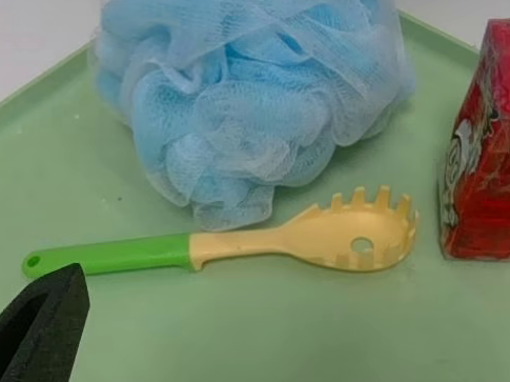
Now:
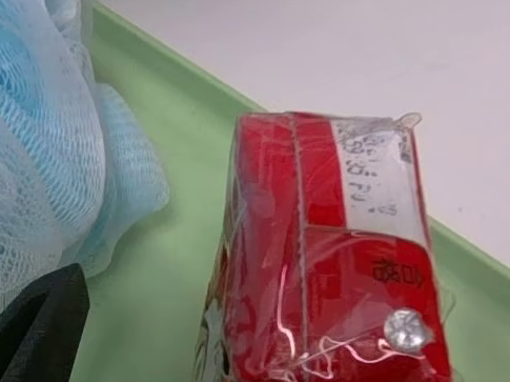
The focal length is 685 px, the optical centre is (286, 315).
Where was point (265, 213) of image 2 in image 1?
[506, 56]
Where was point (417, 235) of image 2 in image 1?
out of view
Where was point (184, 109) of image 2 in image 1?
[406, 47]
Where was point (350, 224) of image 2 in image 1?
out of view
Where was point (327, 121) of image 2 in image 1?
out of view
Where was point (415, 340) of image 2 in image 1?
out of view
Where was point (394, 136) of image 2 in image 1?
out of view
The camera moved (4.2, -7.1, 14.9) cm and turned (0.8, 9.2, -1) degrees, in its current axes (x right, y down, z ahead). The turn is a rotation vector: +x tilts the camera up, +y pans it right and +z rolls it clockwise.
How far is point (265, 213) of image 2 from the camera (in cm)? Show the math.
Same point in image 1: (506, 56)
Lens distortion: small
With the camera's turn undone = (506, 56) rotated by (-0.8, -9.2, 1) degrees = (393, 79)
Shift in y = 79 - 213 = -134 px
Pixels from centre = 79 - 315 = -236 px
Depth = (focal length * move down - pixels from centre * move ahead) / shift = (685 * (-7.1) - (-236) * 14.9) / (-134) = (-4863.5 - (-3516.4)) / (-134) = -1347.1 / (-134) = 10.1 cm
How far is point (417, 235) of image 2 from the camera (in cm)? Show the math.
Same point in image 1: out of view, so can't triangulate
Depth by eye ~ 9.6 cm
